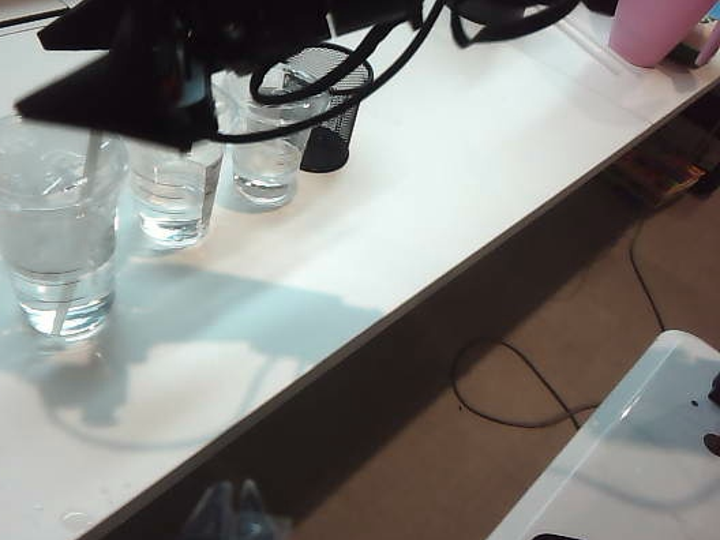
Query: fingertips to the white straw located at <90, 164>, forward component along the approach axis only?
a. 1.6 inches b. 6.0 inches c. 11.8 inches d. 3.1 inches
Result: c.
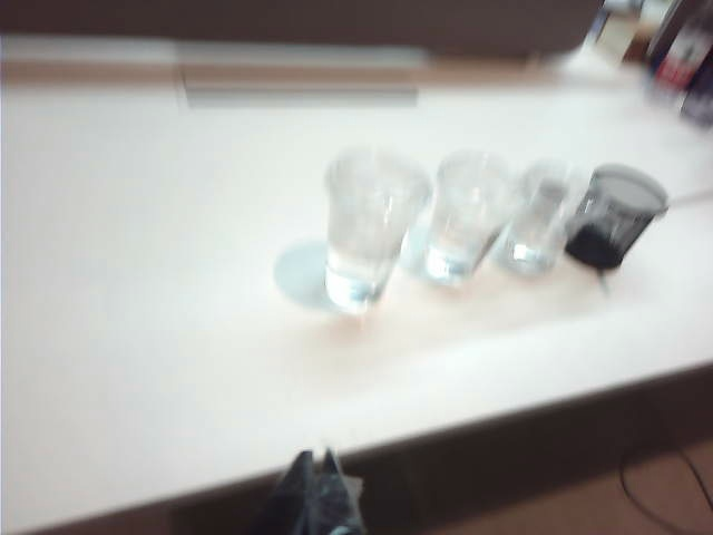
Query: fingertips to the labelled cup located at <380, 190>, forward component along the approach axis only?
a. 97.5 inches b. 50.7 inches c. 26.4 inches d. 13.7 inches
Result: d.
